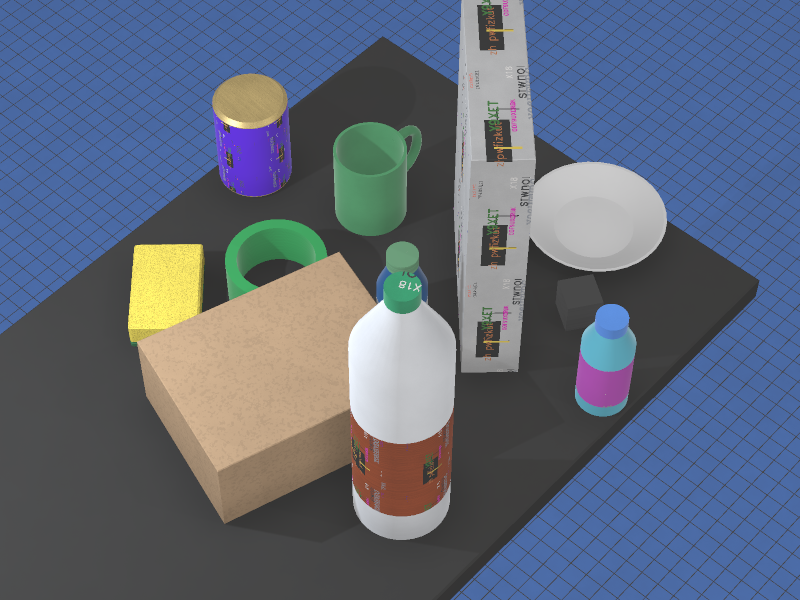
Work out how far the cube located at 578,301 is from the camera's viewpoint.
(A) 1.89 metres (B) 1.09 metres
A
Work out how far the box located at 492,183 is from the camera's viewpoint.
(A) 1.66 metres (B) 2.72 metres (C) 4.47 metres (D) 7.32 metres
A
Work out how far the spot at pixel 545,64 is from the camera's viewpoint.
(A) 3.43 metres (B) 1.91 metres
A
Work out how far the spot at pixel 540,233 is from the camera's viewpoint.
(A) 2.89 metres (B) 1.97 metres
B
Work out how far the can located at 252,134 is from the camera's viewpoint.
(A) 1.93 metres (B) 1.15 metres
A
